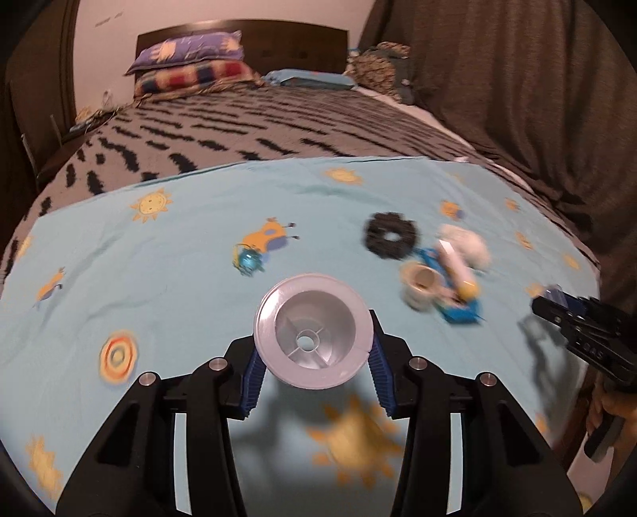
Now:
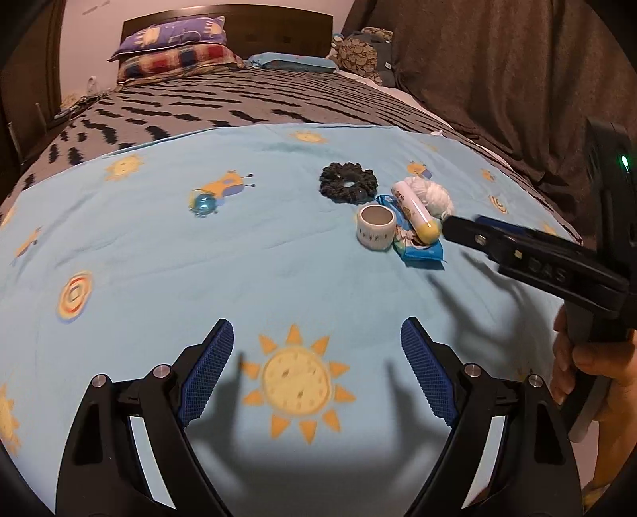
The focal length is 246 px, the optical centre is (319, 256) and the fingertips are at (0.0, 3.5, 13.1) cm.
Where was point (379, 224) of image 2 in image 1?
[426, 288]
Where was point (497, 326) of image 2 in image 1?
[527, 379]
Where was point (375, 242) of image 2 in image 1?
[422, 305]
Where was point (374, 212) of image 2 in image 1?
[421, 274]
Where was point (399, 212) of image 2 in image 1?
[440, 268]
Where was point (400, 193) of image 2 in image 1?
[444, 251]
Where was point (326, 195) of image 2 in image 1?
[372, 250]
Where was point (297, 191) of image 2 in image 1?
[342, 245]
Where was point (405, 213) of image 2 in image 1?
[447, 270]
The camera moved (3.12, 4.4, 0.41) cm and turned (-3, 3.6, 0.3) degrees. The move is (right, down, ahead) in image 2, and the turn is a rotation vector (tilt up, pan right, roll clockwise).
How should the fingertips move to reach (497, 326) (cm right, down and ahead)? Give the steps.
In image 1: (527, 379)
Lens distortion: too large to triangulate
Estimated depth ≈ 16.4 cm
Right of the camera ≈ 15.3 cm
Down from the camera ≈ 6.1 cm
Offset = (right, down, depth) - fingertips = (15.3, 6.1, 16.4) - (0.0, 3.5, 13.1) = (15.3, 2.6, 3.3) cm
Is that point where the fingertips would close? no
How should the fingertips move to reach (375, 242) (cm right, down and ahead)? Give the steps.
In image 1: (422, 305)
Lens distortion: too large to triangulate
Estimated depth ≈ 20.5 cm
Right of the camera = (x - centre x) × depth / focal length = (375 - 319) × 20.5 / 246 = 4.7 cm
Down from the camera = (y - centre y) × depth / focal length = (242 - 256) × 20.5 / 246 = -1.2 cm
Offset = (right, down, depth) - fingertips = (4.7, -1.2, 20.5) - (0.0, 3.5, 13.1) = (4.7, -4.7, 7.4) cm
Is that point where the fingertips would close? no
